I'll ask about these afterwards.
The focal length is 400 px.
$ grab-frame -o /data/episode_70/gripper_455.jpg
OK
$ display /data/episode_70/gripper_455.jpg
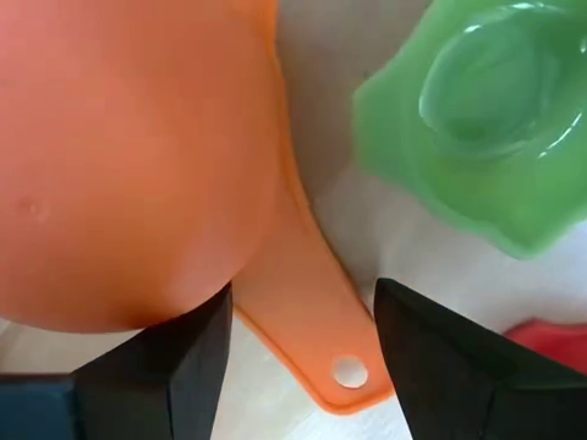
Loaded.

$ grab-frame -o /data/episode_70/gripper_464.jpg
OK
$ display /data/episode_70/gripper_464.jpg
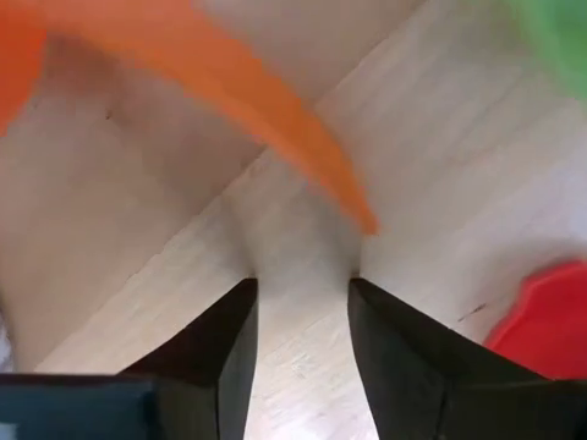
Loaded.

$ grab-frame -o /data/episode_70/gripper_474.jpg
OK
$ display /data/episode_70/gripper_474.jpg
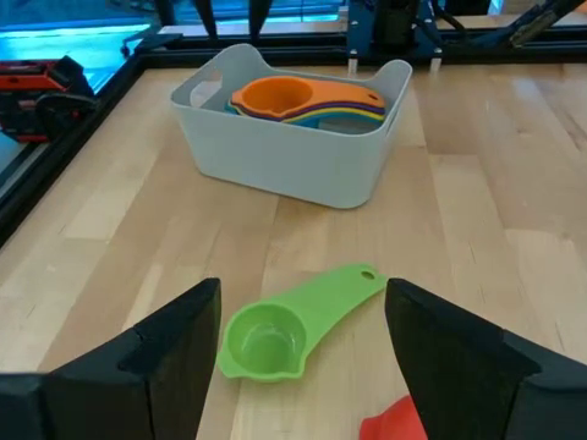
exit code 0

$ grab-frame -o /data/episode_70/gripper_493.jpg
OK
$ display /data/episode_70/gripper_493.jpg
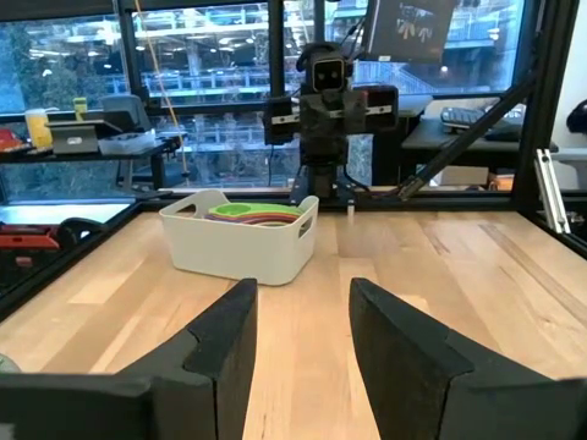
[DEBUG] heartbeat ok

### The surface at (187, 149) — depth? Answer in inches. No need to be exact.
roughly 137 in

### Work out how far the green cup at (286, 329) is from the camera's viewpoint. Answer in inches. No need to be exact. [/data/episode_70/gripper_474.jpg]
roughly 10 in

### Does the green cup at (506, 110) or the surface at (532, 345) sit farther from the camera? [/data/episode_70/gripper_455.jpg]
the surface at (532, 345)

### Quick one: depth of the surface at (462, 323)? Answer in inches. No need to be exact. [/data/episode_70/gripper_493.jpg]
roughly 16 in

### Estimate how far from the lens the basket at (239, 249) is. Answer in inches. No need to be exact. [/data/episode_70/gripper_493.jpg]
roughly 19 in

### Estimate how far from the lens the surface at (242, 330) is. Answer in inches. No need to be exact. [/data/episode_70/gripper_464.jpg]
roughly 3 in

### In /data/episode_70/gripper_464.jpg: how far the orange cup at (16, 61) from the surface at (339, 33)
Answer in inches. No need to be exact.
roughly 3 in

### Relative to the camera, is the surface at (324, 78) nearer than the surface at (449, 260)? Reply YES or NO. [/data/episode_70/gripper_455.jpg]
YES

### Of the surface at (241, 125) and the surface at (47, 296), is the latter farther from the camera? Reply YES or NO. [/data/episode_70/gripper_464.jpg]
YES

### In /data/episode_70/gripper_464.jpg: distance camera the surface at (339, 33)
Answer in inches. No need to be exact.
roughly 3 in

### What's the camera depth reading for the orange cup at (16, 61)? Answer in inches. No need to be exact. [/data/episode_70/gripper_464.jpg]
roughly 3 in

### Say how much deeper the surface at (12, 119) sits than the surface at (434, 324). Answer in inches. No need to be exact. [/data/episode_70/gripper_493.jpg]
roughly 131 in

